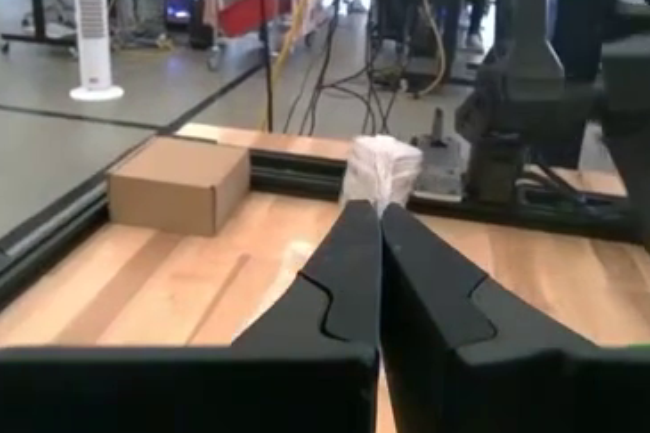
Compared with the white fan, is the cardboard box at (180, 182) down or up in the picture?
down
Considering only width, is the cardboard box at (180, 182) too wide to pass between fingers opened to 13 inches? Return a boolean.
False
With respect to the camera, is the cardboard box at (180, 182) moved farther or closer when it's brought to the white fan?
farther
